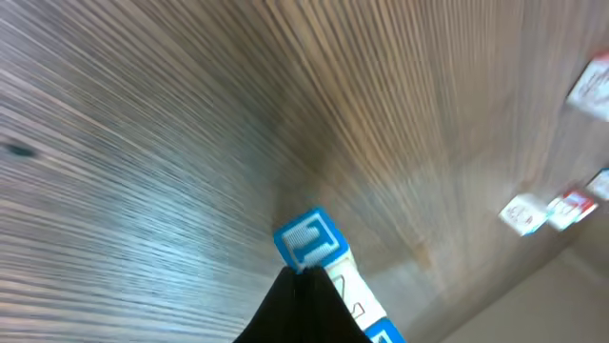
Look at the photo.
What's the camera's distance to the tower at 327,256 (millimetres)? 142 mm
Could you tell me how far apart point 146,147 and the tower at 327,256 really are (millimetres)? 89 mm
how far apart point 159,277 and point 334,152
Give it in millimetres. 98 mm
